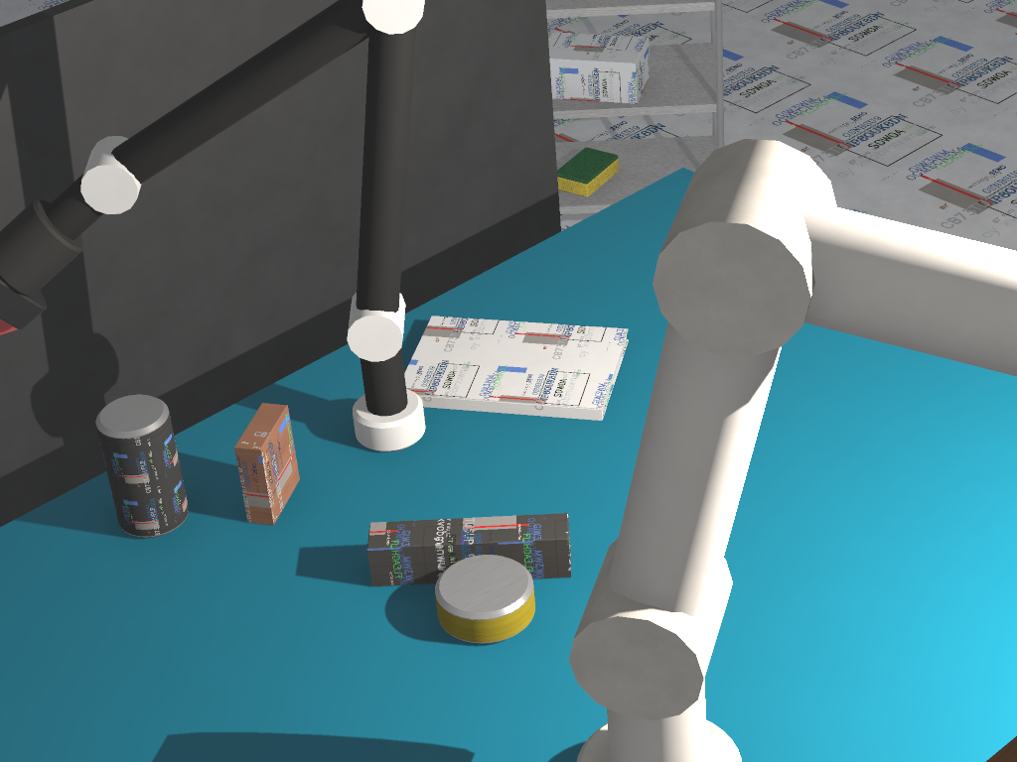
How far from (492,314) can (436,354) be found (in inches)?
4.27

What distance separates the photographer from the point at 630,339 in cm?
214.6

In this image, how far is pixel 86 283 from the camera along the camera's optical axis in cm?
221.9

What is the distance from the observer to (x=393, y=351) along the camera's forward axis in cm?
195.2

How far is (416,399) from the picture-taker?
2.024 metres

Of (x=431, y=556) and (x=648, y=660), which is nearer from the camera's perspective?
(x=648, y=660)

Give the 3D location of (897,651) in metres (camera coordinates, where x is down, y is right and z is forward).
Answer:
(0.225, 0.324, 1.732)

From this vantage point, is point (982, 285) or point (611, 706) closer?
point (982, 285)

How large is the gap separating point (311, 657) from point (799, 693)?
41.5 cm

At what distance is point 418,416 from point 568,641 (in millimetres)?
333

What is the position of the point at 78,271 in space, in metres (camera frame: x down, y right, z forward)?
(-0.116, -0.455, 2.205)

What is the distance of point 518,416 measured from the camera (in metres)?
2.049

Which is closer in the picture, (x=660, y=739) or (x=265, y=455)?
(x=660, y=739)

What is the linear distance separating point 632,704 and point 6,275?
77.8 cm

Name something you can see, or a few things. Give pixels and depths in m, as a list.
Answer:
- can (142, 465): 1.880 m

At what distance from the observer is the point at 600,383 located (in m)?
2.061

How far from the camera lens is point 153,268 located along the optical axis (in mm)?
2272

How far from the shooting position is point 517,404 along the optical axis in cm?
204.4
